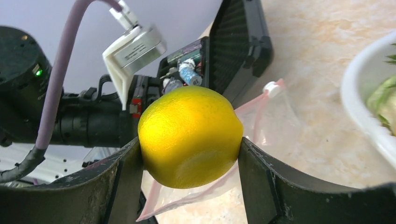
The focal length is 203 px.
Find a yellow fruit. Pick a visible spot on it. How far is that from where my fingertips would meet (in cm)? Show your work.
Where the fingertips would meet: at (192, 141), depth ≈ 14.9 cm
Yellow fruit: at (189, 135), depth ≈ 11.6 cm
Forward = object depth − fingertip depth = 11.6 − 14.9 = -3.3 cm
Right of the fingertips ≈ -0.1 cm
Down from the fingertips ≈ -0.8 cm
Distance = √(forward² + right² + down²) = √((-3.3)² + (-0.1)² + (-0.8)²) = 3.4 cm
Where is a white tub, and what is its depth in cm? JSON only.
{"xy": [355, 98], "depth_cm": 22.4}
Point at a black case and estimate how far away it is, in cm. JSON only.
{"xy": [238, 42], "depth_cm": 43.5}
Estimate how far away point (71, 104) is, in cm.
19.6
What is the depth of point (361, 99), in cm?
22.5
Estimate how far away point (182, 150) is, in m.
0.117
